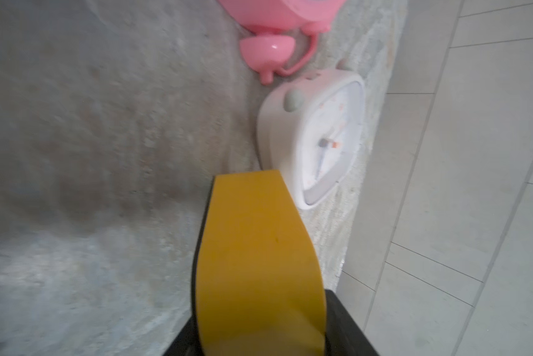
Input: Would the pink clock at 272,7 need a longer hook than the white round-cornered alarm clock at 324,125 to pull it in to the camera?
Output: no
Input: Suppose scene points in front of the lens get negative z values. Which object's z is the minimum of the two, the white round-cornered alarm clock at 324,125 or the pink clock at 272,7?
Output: the white round-cornered alarm clock
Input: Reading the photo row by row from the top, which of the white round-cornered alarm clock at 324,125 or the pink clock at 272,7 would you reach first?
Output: the pink clock
